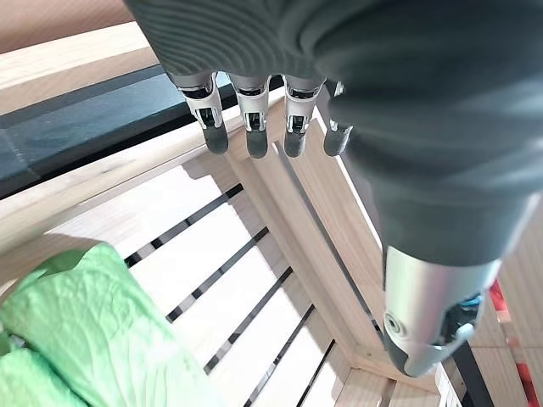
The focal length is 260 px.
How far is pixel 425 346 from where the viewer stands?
80 millimetres

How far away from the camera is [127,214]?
351 mm

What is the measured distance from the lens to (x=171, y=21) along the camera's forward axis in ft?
0.226

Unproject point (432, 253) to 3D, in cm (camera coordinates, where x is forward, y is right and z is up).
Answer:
(7.0, 4.0, -0.9)

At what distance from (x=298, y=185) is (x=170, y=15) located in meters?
0.378

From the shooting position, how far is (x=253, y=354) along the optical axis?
1.508ft

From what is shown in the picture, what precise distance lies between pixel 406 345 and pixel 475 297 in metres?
0.026

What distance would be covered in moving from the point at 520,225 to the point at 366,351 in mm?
552

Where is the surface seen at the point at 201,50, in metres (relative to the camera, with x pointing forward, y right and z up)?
(0.077, -0.022, 0.048)

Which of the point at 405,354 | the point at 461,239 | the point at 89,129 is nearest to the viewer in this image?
the point at 461,239

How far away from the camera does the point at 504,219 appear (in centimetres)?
6.0

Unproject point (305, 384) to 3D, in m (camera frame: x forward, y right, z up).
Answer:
(0.487, 0.051, -0.302)

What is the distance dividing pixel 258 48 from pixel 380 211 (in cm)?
5.5

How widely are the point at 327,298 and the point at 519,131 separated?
1.667 ft

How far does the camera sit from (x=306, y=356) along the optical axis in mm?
500

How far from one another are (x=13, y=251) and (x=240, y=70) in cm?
30.1

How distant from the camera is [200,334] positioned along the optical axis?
15.98 inches

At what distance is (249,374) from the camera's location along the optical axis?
0.447 metres

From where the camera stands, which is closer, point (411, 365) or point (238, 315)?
point (411, 365)

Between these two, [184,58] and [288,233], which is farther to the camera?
[288,233]

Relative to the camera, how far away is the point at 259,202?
488 millimetres

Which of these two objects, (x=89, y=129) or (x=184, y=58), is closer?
(x=184, y=58)

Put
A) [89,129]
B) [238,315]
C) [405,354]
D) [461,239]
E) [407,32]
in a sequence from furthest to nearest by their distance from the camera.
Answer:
[238,315] → [89,129] → [405,354] → [461,239] → [407,32]
